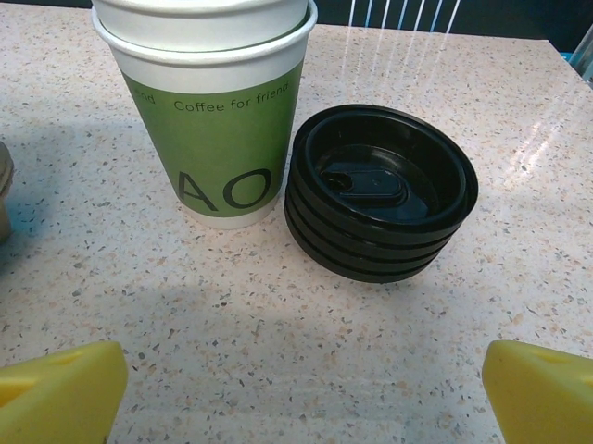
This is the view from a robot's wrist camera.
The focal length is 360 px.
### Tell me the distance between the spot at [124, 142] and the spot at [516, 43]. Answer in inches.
16.5

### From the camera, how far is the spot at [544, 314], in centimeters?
18.8

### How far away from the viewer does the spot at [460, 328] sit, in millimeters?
181

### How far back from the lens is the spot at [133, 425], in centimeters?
14.6

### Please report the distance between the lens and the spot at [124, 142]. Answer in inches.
10.1

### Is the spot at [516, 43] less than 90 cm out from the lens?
Yes

